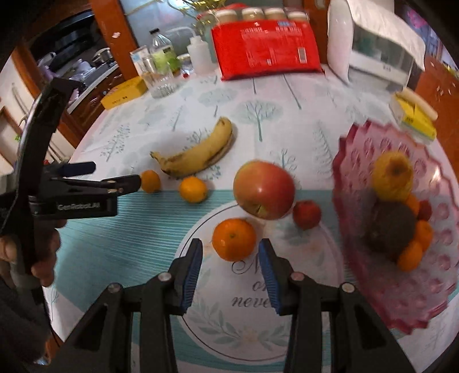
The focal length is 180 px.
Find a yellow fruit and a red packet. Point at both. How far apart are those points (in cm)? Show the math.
Yellow fruit: pixel (192, 189), depth: about 21.1 cm
Red packet: pixel (249, 48), depth: about 30.6 cm
Difference in the image plane: about 35.9 cm
Depth difference = 30.6 - 21.1 = 9.5 cm
Distance = sqrt(difference in the image plane^2 + depth difference^2) = sqrt(35.9^2 + 9.5^2) = 37.1 cm
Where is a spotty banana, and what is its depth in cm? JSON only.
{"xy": [185, 163], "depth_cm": 23.3}
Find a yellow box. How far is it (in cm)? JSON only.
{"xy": [132, 88], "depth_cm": 41.6}
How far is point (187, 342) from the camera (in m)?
0.15
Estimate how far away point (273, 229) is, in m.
0.20
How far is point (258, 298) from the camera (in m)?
0.17
